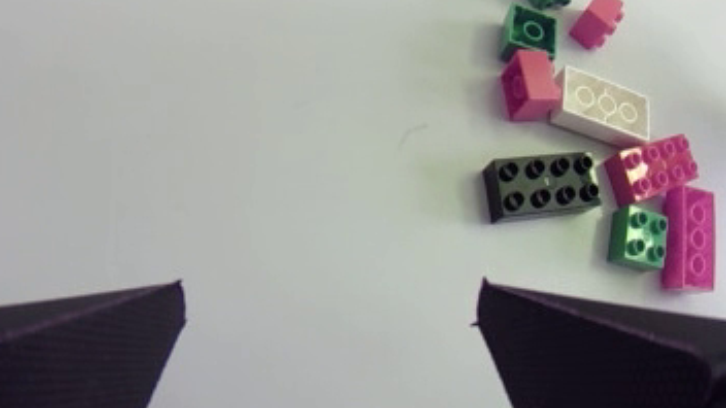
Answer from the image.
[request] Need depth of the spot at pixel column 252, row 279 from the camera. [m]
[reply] around 0.235 m
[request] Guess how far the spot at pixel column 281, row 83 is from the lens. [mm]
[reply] around 261 mm
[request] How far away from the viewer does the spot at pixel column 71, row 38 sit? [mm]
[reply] around 262 mm
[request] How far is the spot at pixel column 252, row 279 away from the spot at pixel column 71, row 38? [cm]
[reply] around 21.0 cm
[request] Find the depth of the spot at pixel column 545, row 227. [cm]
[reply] around 25.2 cm
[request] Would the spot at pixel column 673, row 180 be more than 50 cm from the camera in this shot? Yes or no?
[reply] no
